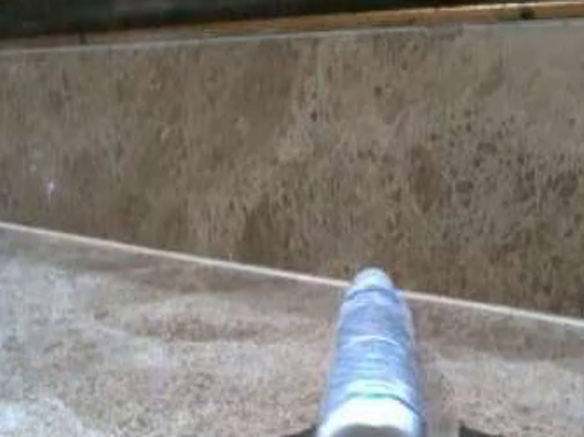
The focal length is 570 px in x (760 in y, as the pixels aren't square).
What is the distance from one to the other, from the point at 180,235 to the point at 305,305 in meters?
0.137

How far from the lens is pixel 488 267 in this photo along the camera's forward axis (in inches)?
11.47

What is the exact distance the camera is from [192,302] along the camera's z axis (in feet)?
1.156

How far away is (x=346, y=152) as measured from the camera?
0.337 metres

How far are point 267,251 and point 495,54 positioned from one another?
175mm

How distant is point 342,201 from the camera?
34.2 cm

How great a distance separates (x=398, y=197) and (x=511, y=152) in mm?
67

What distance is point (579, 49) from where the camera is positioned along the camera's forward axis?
255 mm

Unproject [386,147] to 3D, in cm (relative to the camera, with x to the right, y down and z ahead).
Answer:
(5.4, -3.0, 32.1)

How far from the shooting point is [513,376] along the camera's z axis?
0.235m

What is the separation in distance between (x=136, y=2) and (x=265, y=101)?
0.122m

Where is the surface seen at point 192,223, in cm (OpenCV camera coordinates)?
(-7.0, 0.4, 42.1)

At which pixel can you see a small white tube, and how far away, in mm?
[370, 387], 174 mm

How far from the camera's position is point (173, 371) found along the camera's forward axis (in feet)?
0.935

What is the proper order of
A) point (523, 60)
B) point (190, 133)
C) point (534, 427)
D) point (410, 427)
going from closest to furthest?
point (410, 427) < point (534, 427) < point (523, 60) < point (190, 133)

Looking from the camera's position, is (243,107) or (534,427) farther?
(243,107)

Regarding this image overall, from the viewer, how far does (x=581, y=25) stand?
254 millimetres

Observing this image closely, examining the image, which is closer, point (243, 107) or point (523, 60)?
point (523, 60)
